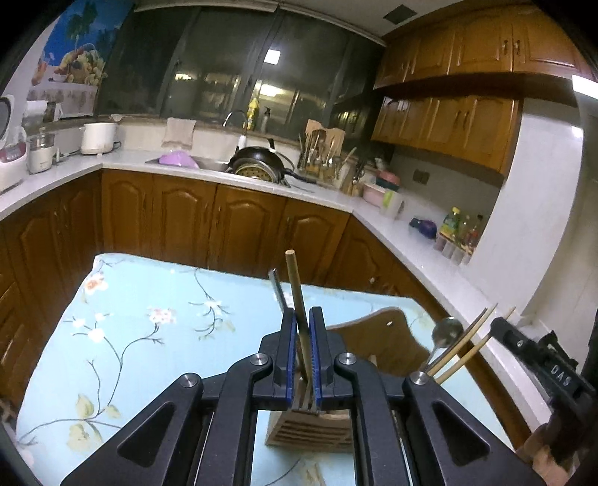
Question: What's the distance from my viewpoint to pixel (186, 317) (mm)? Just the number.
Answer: 309

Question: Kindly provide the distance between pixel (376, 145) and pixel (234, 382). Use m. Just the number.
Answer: 2.043

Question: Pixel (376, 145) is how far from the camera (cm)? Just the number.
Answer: 174.3

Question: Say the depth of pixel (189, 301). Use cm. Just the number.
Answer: 33.8

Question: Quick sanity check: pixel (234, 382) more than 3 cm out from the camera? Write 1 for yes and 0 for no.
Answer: 1

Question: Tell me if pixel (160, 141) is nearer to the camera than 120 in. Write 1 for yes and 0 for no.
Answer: 1

